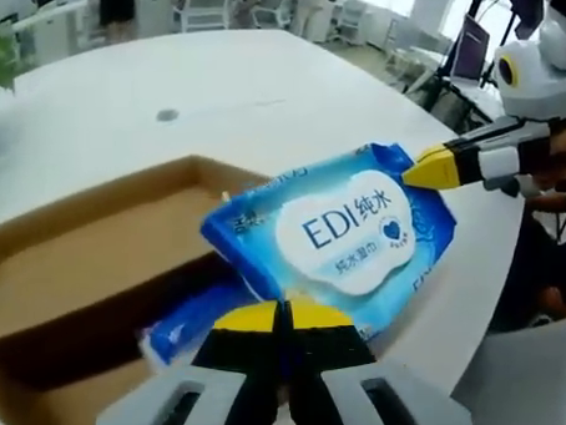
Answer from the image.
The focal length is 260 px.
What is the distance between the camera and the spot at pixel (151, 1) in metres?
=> I'd say 1.78 m.
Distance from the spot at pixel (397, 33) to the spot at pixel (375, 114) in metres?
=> Approximately 4.45 m.
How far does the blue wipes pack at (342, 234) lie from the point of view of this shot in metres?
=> The camera is 0.16 m from the blue wipes pack at (342, 234).
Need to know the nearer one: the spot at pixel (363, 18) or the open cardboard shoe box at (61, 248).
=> Closer: the open cardboard shoe box at (61, 248)
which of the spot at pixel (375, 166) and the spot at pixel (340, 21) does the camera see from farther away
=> The spot at pixel (340, 21) is farther.
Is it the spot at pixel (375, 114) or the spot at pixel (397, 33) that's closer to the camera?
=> The spot at pixel (375, 114) is nearer.
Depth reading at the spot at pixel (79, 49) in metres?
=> 1.85 m from the camera.
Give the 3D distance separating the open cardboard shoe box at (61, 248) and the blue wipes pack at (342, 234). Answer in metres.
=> ~0.29 m
